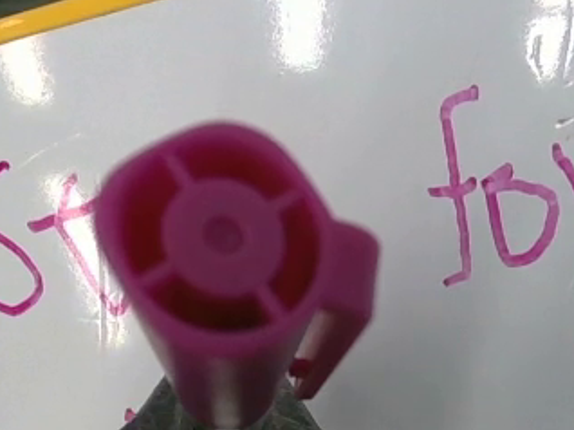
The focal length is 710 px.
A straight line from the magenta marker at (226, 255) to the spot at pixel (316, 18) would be 13.4 centimeters long.
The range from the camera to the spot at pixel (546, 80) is 17.0 centimeters.
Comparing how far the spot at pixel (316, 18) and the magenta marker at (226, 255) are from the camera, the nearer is the magenta marker at (226, 255).
